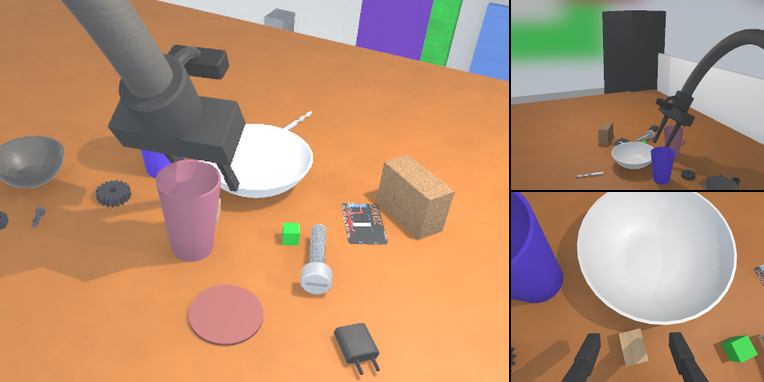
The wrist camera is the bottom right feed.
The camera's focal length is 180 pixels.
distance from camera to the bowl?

0.243 meters

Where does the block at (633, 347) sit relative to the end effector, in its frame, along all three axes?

left: 0.002 meters; down: 0.023 meters; forward: 0.028 meters

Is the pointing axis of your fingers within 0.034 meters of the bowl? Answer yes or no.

no

